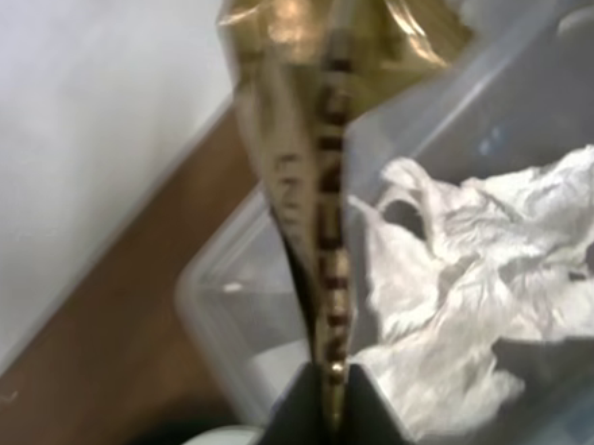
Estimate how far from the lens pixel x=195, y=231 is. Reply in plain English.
That's 0.362 m.
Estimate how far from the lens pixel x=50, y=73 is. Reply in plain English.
That's 0.274 m.
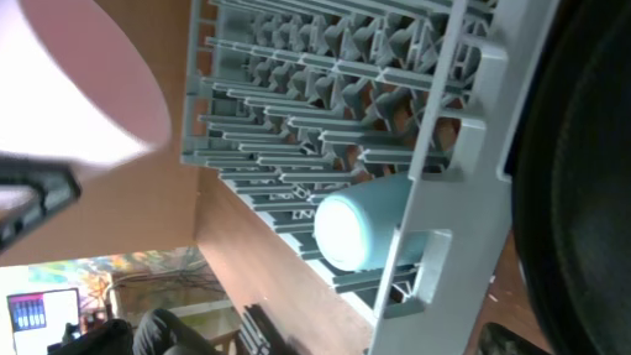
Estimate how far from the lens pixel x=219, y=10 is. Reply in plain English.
That's 0.594 m.
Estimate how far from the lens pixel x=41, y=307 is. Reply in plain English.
That's 2.121 m.
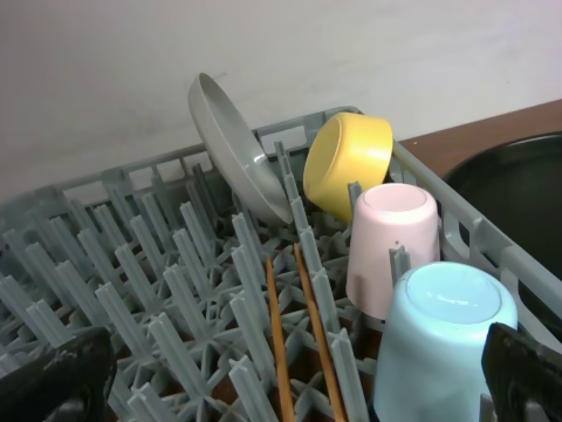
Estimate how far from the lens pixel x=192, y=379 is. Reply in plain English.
That's 0.268 m.
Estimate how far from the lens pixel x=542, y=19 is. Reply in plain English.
That's 0.545 m.
